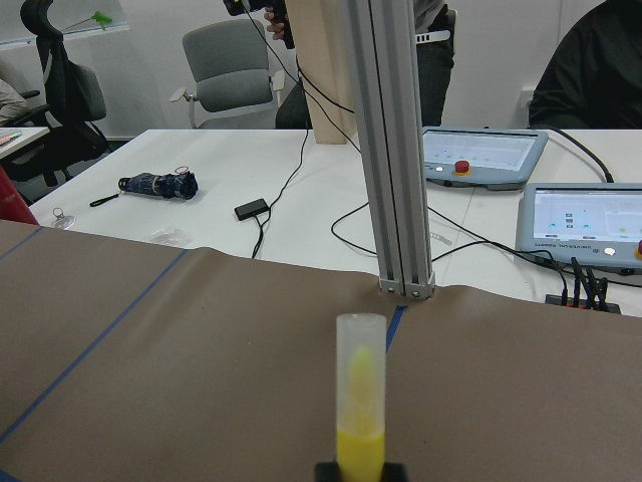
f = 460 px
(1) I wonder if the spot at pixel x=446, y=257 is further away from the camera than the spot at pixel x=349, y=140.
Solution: no
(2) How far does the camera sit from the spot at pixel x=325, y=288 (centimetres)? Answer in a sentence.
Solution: The spot at pixel x=325, y=288 sits about 65cm away.
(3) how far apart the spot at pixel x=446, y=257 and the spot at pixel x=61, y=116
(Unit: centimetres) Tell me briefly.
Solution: About 264cm, straight-line.
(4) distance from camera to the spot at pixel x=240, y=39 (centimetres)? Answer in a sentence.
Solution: It's roughly 240cm from the lens.
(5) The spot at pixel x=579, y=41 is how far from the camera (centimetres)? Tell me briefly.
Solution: 121cm or so.
